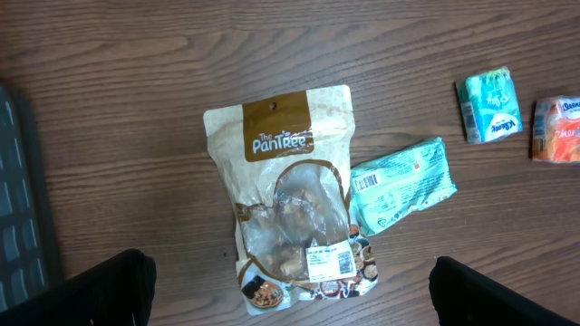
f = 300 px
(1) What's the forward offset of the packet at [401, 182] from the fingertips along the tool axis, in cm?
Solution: Around 20.8 cm
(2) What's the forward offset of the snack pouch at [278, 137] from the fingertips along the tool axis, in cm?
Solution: Around 20.2 cm
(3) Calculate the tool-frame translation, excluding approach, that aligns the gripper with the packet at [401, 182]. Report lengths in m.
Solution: Right by 0.121 m, then down by 0.087 m
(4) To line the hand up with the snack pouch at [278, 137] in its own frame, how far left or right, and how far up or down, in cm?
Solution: Left by 1.2 cm, then down by 3.2 cm
